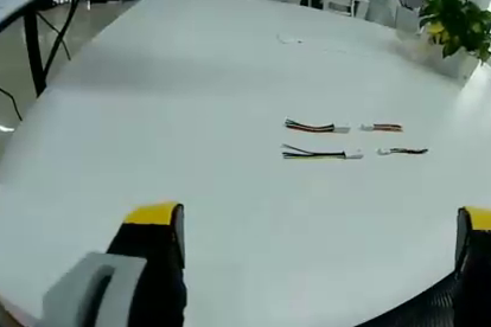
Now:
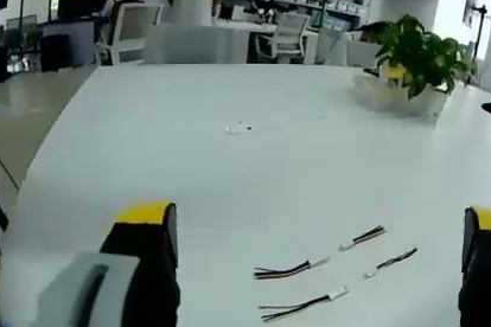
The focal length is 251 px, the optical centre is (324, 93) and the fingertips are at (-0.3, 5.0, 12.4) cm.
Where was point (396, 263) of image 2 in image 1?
[407, 154]
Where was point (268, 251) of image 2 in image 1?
[300, 113]
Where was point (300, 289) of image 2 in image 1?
[321, 143]
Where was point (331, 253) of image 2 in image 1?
[353, 127]
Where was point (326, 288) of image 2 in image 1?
[344, 148]
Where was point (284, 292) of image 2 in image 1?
[306, 141]
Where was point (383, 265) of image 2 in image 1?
[396, 151]
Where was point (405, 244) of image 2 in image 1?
[417, 144]
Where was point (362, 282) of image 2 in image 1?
[375, 155]
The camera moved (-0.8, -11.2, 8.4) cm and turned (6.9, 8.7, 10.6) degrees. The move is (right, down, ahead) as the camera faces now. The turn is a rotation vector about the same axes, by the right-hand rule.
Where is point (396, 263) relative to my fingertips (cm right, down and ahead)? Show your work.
In image 1: (407, 154)
Lens distortion: too large to triangulate
Estimated depth ≈ 26.3 cm
Right of the camera ≈ 9.5 cm
Down from the camera ≈ 22.3 cm
From the fingertips = (right, down, depth) - fingertips = (9.5, 22.3, 26.3) - (-0.3, 5.0, 12.4) = (9.8, 17.3, 13.9) cm
Between the fingers? no
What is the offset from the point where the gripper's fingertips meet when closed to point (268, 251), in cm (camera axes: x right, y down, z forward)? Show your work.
In image 1: (300, 113)
Lens distortion: too large to triangulate
Estimated depth ≈ 25.8 cm
Right of the camera ≈ -6.9 cm
Down from the camera ≈ 19.5 cm
From the fingertips = (right, down, depth) - fingertips = (-6.9, 19.5, 25.8) - (-0.3, 5.0, 12.4) = (-6.6, 14.5, 13.4) cm
Between the fingers? no
